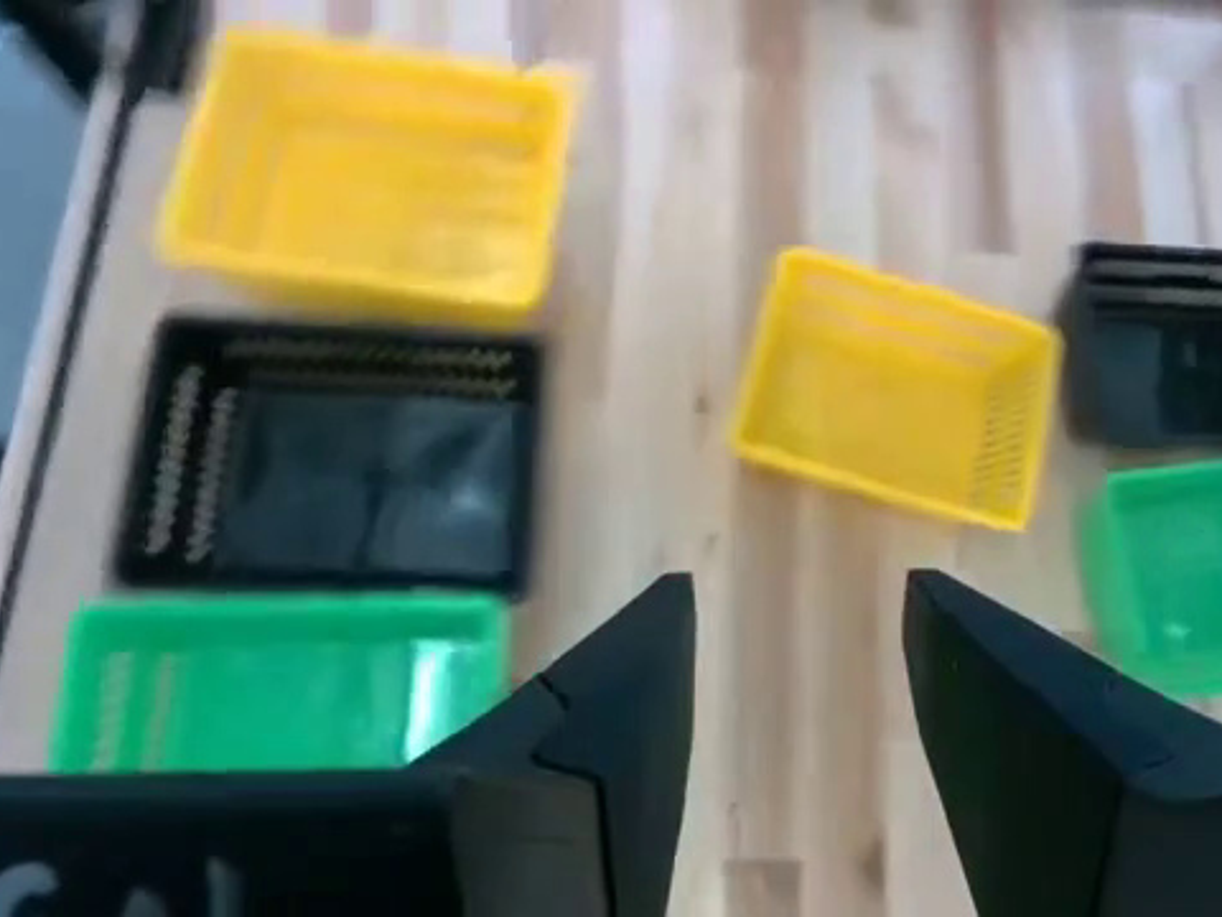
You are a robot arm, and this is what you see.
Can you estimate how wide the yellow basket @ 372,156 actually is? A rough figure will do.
Roughly 15 centimeters.

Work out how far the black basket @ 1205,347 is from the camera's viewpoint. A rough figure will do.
Looks like 50 centimeters.

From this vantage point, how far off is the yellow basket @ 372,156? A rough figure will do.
40 centimeters from the camera.

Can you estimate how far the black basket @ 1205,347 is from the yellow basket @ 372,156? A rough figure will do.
Somewhere around 48 centimeters.

